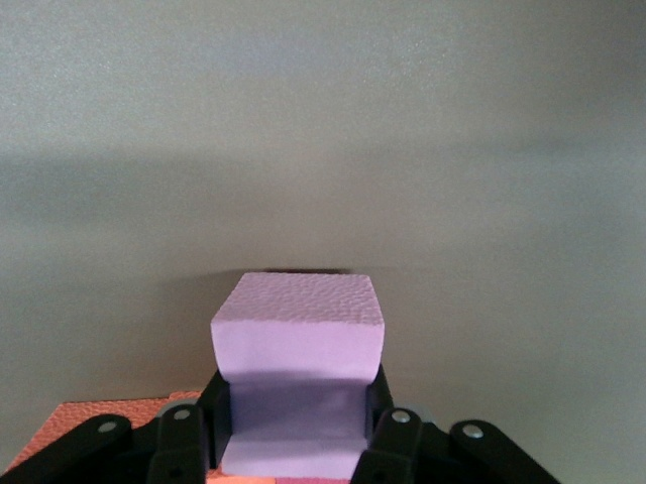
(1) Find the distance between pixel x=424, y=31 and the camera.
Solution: 17.4cm
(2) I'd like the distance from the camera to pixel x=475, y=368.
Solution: 23.3cm
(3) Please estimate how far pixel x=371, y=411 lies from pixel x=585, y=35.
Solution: 19.4cm
